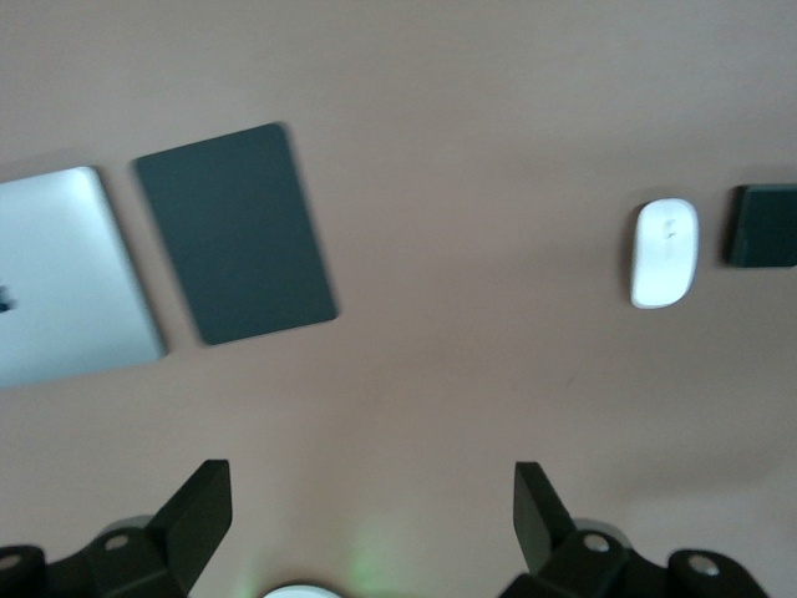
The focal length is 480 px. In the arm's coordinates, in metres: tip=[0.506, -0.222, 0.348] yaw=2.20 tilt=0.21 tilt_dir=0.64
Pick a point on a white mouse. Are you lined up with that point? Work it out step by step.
White mouse: at (665, 239)
Spot straight below the gripper: (391, 262)
Offset right in the image: about 0.274 m
Offset up in the image: about 0.023 m
Image right, in the arm's axes = (cos(yaw), sin(yaw)) = (cos(2.20), sin(2.20)) = (-0.589, 0.808)
Image up, in the arm's axes = (-sin(yaw), cos(yaw)) = (-0.808, -0.589)
Move = offset right * image right + offset up * image up = 0.274 * (-0.589, 0.808) + 0.023 * (-0.808, -0.589) = (-0.180, 0.208) m
New position = tip + move = (0.506, -0.222) + (-0.180, 0.208) = (0.326, -0.014) m
Length of the move = sqrt((-0.180)^2 + 0.208^2) = 0.275 m
Lined up (within 0.02 m)? 0.275 >= 0.02, so no
